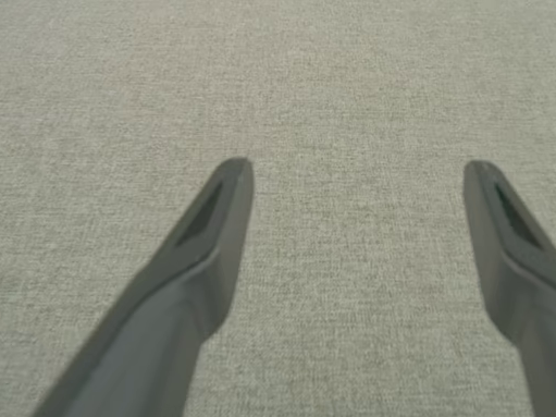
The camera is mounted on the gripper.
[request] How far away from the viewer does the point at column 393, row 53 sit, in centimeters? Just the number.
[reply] 30
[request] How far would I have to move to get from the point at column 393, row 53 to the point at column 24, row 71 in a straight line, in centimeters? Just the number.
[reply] 21
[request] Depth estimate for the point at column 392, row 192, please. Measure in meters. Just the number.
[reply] 0.22
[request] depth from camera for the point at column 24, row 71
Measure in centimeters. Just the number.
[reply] 30
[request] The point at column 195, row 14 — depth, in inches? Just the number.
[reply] 13
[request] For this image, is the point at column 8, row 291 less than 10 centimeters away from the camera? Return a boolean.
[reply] False
